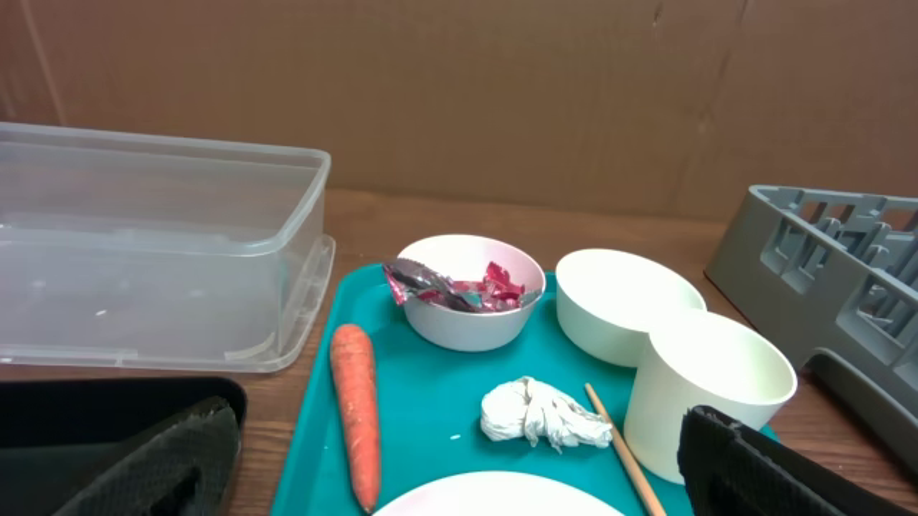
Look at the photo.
From the end effector fingertips to the wrapper @ [482, 285] it is 25 centimetres.
